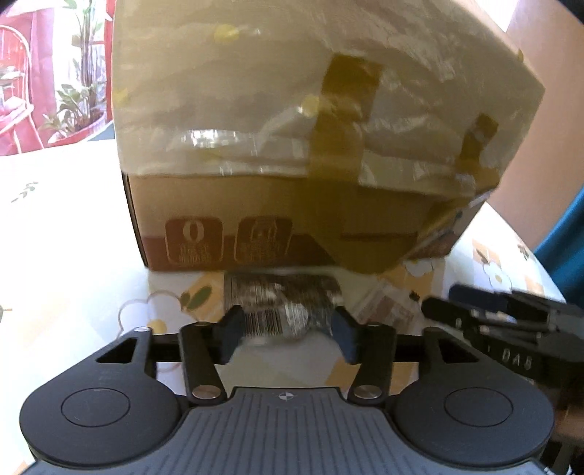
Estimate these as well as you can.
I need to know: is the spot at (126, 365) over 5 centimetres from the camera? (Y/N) Y.
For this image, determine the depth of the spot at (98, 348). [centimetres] The depth is 14.2 centimetres.
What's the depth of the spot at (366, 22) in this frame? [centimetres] I'd estimate 9.6 centimetres.
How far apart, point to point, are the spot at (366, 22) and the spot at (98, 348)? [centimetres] I get 24.7 centimetres.
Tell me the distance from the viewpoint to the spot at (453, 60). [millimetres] Somewhere near 114 millimetres.
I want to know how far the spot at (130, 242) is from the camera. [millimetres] I'd say 208 millimetres.
